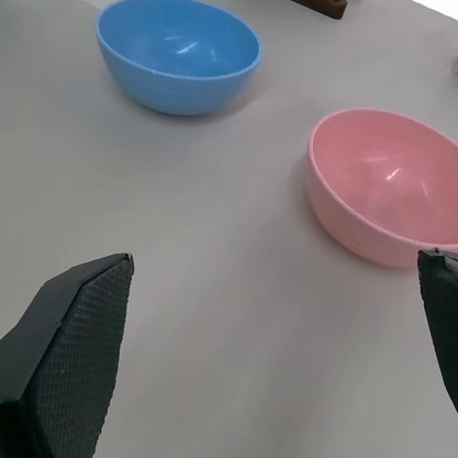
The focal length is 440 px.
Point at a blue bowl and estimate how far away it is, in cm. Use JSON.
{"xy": [181, 54], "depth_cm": 38.3}
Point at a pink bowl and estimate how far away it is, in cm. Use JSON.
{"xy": [395, 190], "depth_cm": 33.3}
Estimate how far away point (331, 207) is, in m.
0.26
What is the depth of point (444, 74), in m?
0.52
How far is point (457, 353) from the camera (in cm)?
8.3
